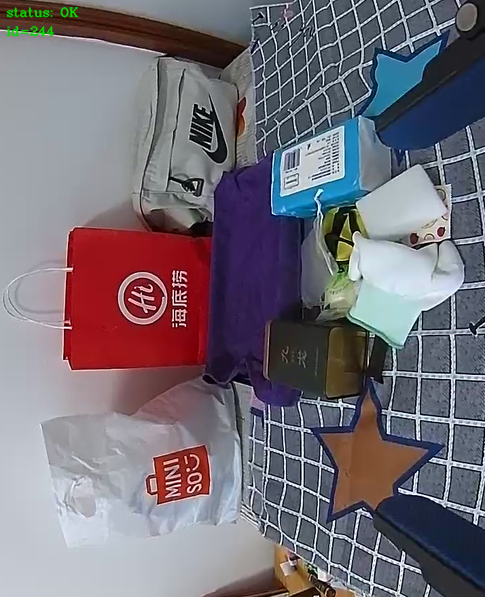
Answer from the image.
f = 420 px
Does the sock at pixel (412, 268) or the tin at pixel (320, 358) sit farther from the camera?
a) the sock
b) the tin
b

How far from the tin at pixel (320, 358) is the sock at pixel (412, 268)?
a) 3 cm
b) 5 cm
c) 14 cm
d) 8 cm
c

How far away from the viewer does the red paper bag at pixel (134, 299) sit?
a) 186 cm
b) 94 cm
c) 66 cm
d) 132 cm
c

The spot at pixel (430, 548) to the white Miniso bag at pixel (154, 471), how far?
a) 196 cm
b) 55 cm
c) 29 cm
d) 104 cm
b

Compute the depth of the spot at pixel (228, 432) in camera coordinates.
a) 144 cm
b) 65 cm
b

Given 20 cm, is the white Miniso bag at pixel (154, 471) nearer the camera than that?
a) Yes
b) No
b

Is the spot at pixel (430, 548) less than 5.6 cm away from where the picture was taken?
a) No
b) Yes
a

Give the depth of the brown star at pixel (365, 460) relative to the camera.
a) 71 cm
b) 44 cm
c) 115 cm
b

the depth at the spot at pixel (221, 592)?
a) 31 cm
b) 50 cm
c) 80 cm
c

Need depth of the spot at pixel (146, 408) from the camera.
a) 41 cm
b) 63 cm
b

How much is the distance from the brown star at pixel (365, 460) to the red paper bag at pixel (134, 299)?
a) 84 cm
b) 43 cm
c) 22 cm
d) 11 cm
b

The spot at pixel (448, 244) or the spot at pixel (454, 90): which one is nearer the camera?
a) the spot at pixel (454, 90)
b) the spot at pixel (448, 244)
a

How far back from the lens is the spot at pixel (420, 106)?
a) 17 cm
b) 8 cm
b

